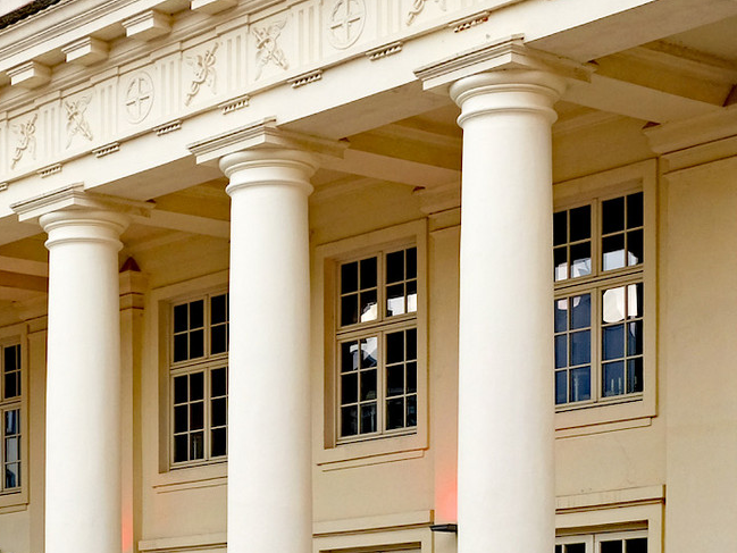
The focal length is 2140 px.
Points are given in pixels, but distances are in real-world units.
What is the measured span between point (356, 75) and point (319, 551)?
629 cm

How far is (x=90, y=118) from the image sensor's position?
1748cm

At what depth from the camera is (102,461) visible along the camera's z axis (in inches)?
704

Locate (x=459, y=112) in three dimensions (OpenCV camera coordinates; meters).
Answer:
(0.63, -1.15, 15.23)

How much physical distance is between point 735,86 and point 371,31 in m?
2.91

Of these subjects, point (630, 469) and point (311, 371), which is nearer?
point (630, 469)

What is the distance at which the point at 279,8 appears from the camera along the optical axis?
51.5ft

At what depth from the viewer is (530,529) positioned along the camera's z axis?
13544 millimetres

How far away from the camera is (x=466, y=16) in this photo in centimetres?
1413

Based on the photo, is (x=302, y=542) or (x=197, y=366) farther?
(x=197, y=366)

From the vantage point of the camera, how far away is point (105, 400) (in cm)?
1785

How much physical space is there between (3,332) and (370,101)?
33.7 feet

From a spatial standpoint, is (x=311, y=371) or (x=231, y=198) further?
(x=311, y=371)

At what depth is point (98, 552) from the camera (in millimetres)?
17695

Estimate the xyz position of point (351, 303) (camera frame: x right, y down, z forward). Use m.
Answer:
(-0.16, 0.25, 20.06)

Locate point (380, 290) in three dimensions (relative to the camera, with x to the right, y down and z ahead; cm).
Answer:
(11, 12, 1965)

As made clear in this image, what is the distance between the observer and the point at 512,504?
13536 mm

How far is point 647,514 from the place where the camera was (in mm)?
16723

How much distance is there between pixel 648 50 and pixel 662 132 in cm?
168

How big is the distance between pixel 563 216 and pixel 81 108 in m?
4.07

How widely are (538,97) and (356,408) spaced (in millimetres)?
6496
